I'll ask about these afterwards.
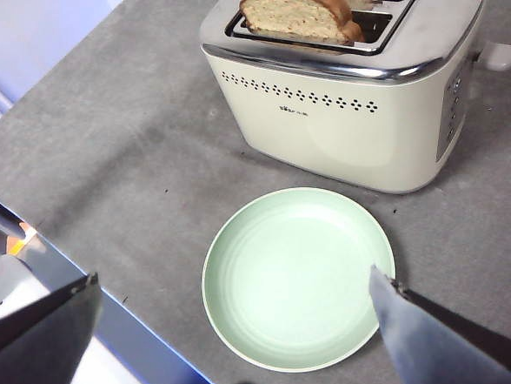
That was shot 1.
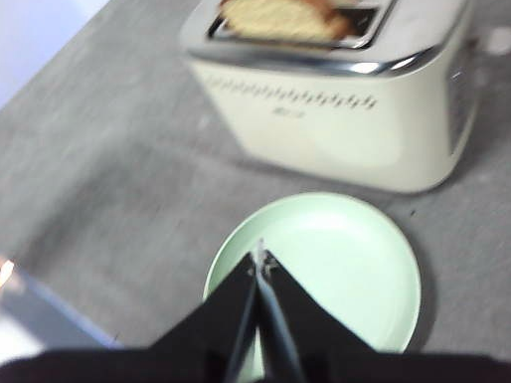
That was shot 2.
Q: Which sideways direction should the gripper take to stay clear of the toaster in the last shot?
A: Left.
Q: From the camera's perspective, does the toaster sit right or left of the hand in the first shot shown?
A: Right.
